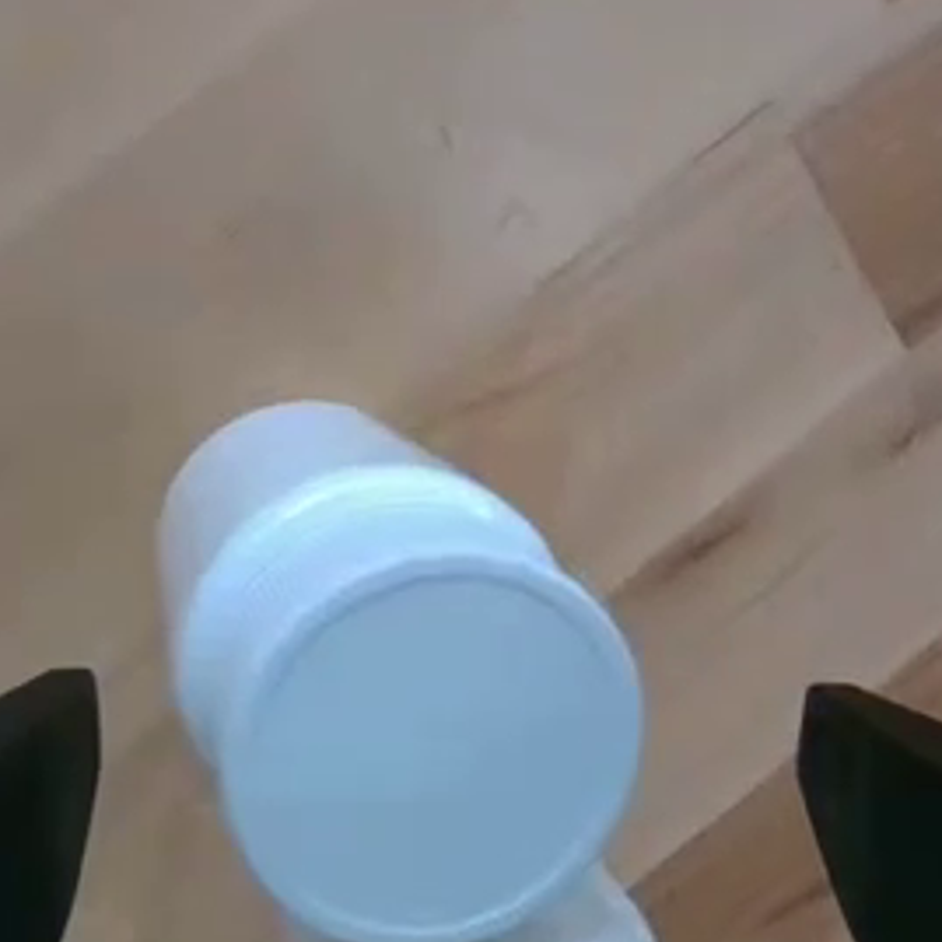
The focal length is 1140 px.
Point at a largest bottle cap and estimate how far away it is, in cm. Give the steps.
Position in the image: (407, 674)
Edges: (201, 745), (579, 588)
Apparent size = √((579 − 201)² + (745 − 588)²) = 409 px
Real size ≈ 3.2 cm
Depth = focal length × real size ÷ apparent size = 1140 × 3.2 ÷ 409 = 8.9 cm
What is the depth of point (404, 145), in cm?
14.7
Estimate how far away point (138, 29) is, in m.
0.137
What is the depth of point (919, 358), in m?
0.170
